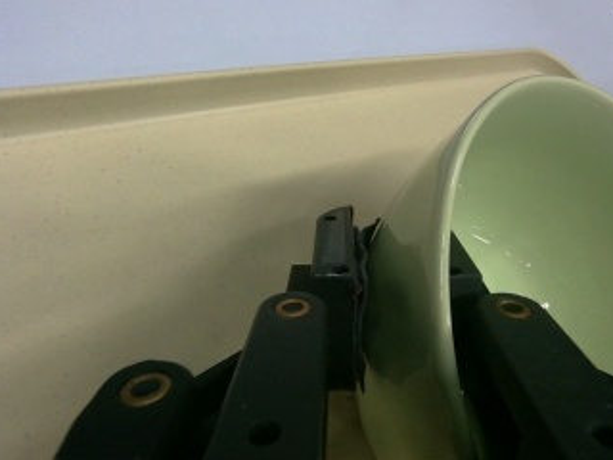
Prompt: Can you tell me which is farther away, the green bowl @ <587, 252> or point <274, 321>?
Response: The green bowl @ <587, 252>, it's more distant.

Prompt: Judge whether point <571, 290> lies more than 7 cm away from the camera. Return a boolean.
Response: true

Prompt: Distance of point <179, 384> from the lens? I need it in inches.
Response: Maybe 2.4 in.

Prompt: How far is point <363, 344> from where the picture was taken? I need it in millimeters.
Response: Somewhere near 92 mm.

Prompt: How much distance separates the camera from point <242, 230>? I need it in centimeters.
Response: It's roughly 13.6 cm from the lens.

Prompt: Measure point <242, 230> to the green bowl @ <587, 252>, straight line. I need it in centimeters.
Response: Roughly 13.8 cm.

